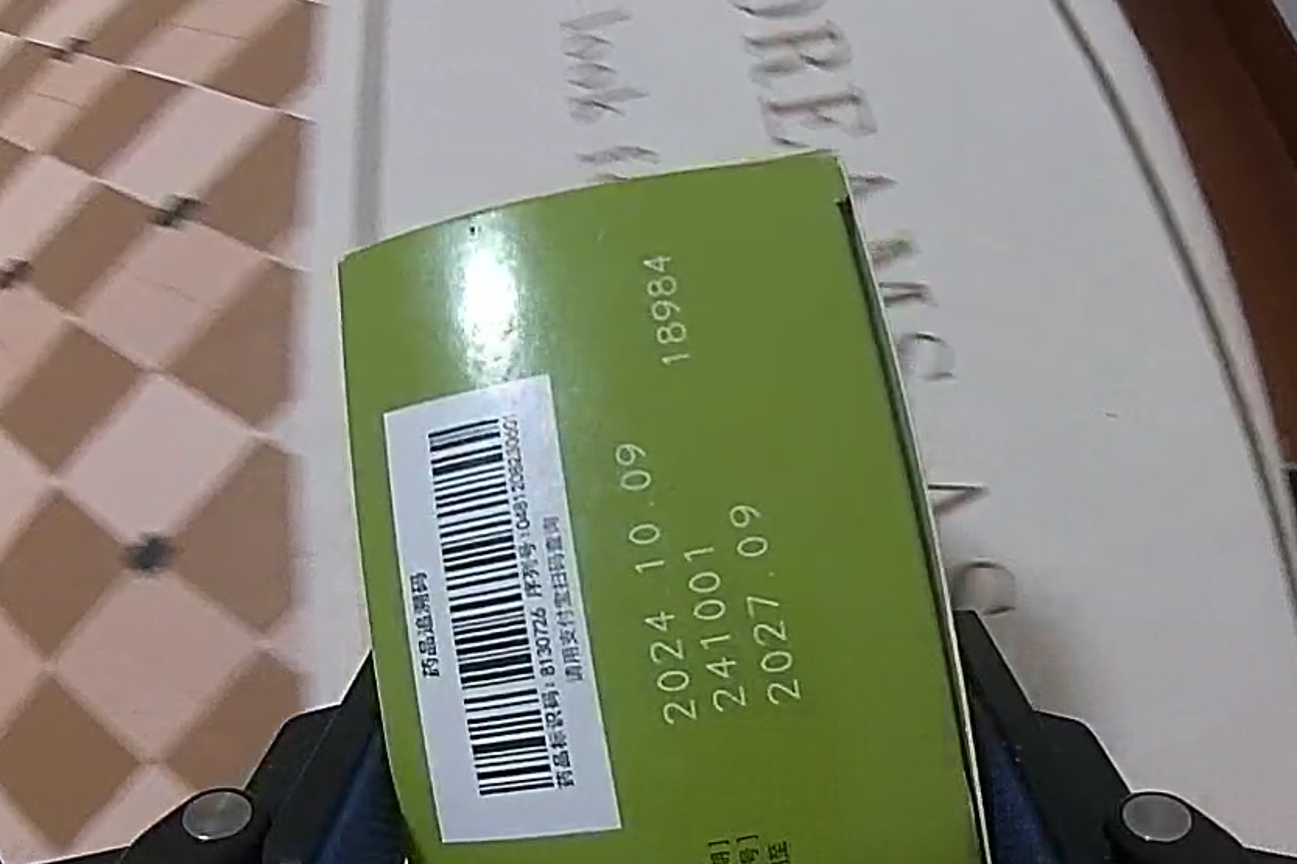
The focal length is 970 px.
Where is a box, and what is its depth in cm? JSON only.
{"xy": [653, 584], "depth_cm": 8.7}
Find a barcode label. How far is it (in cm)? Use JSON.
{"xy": [478, 506], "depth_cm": 9.1}
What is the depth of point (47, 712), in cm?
23.2
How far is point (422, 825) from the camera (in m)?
0.083
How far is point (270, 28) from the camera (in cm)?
32.5
